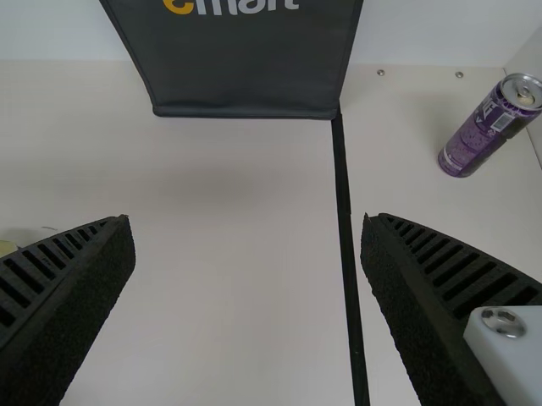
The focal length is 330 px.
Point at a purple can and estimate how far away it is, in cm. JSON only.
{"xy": [512, 105], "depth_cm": 36.8}
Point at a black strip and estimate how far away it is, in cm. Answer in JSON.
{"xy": [340, 151], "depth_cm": 51.1}
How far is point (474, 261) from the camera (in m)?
0.081
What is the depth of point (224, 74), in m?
0.458
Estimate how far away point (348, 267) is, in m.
0.437
